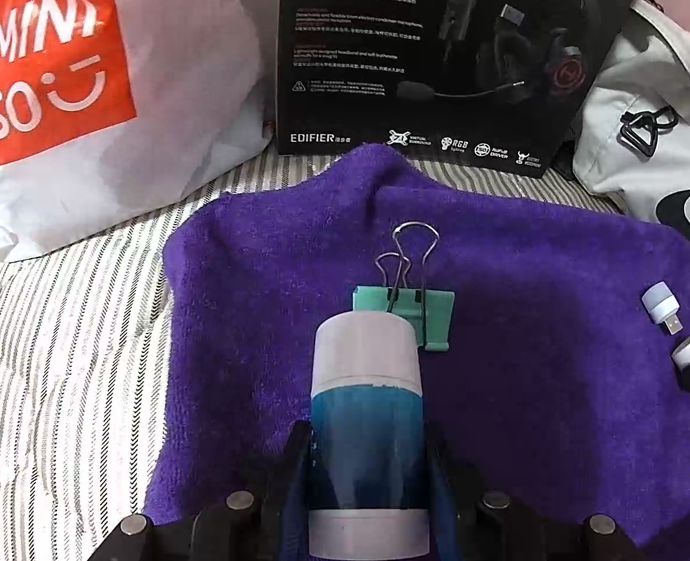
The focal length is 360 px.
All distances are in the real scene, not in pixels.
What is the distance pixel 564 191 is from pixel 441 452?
0.268 metres

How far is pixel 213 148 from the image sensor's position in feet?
0.641

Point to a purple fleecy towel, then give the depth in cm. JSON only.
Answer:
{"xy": [537, 296], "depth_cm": 17.7}

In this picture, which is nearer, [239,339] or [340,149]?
[239,339]

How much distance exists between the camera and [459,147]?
9.46 inches

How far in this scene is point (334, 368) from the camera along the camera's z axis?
103 mm

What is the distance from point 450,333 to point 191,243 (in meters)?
0.120

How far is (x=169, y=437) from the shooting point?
95 mm

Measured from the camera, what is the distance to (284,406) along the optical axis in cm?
13.1

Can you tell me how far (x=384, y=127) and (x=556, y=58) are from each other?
0.129 m

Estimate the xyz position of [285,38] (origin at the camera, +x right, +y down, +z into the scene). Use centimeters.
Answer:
(-3.5, -13.9, 17.0)

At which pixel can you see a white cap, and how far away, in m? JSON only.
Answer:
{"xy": [365, 348], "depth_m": 0.104}

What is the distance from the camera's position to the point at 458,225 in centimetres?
17.5

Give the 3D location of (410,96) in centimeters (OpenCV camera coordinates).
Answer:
(3.9, -11.9, 20.7)

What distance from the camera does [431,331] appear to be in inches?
5.85

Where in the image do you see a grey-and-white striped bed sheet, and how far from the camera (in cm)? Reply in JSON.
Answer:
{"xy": [72, 308], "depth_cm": 15.9}

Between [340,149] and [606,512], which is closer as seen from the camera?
[606,512]

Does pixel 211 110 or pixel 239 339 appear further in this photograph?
pixel 211 110

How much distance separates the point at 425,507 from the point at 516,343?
102 mm

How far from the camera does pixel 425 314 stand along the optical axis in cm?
14.7
